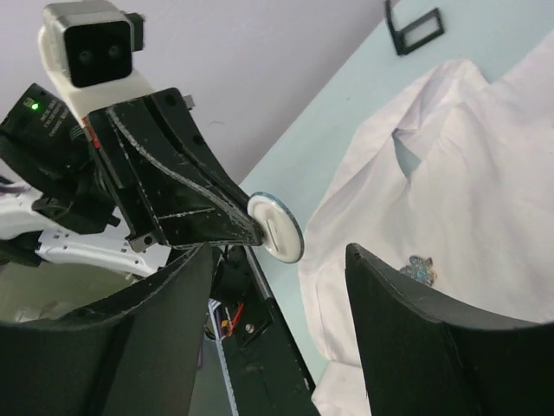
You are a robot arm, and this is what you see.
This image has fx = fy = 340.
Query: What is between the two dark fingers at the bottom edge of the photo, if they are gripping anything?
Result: Nothing, they are empty
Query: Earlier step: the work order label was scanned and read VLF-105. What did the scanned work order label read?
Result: The work order label read VLF-105.
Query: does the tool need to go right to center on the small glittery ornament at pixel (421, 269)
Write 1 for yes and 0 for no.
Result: 1
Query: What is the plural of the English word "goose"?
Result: The plural of "goose" is "geese".
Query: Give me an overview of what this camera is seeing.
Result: The view is tilted and shows a pale table with a white cloth spread on it and a small dark, speckled item lying on the cloth. A robot arm with a black end reaches in from the left, with a round white disc at its tip. Two dark gripper fingers show at the bottom edge, and the background is blurry.
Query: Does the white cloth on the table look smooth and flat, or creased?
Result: The white cloth looks creased, with soft folds running through it.
